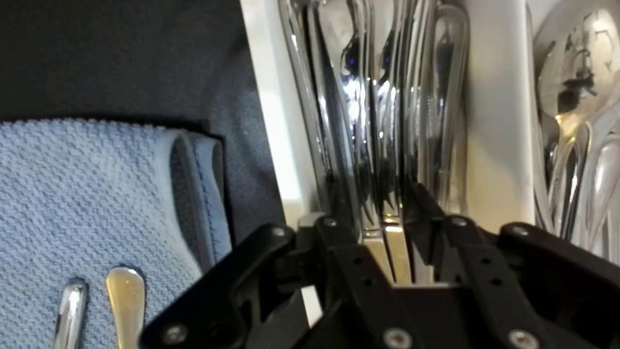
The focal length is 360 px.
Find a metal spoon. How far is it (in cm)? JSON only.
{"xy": [123, 279], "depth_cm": 18.9}
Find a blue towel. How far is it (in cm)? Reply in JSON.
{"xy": [110, 184], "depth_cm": 17.1}
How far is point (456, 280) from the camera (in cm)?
10.4
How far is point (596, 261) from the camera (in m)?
0.104
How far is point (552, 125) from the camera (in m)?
0.173
